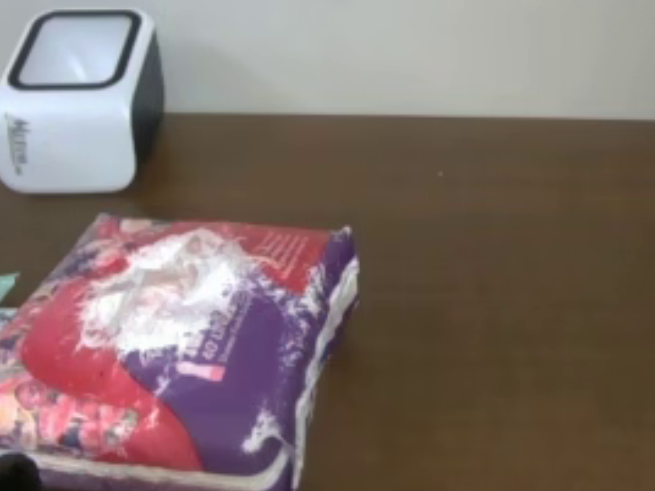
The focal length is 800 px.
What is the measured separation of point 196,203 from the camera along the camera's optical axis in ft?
1.70

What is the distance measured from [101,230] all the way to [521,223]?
24.0cm

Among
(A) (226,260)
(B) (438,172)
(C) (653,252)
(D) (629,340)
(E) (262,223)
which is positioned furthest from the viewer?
(B) (438,172)

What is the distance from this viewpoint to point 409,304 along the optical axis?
0.41 meters

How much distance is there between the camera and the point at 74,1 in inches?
24.15

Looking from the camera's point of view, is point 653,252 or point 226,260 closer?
point 226,260

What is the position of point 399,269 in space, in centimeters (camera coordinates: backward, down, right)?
(-43.9, 1.3, 4.1)

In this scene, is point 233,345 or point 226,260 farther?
point 226,260

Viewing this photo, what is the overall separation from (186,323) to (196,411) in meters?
0.04

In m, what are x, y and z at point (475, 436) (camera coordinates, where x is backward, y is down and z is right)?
(-0.331, 0.080, 0.063)

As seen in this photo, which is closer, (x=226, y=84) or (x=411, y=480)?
(x=411, y=480)

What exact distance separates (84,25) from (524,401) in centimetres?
40.3

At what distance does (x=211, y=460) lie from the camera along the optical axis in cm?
28.1

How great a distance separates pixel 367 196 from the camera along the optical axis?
51.4 centimetres

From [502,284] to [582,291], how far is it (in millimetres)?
43

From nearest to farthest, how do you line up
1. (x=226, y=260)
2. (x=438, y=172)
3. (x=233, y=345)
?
(x=233, y=345) → (x=226, y=260) → (x=438, y=172)

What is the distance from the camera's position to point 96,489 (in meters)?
0.31

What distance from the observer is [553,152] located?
55.0 centimetres

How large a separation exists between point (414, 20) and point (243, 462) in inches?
15.48

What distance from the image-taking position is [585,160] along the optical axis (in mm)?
540

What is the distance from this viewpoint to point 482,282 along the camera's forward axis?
0.42 metres

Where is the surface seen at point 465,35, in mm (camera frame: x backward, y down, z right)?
(-576, -156, 103)

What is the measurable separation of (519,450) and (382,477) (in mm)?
57
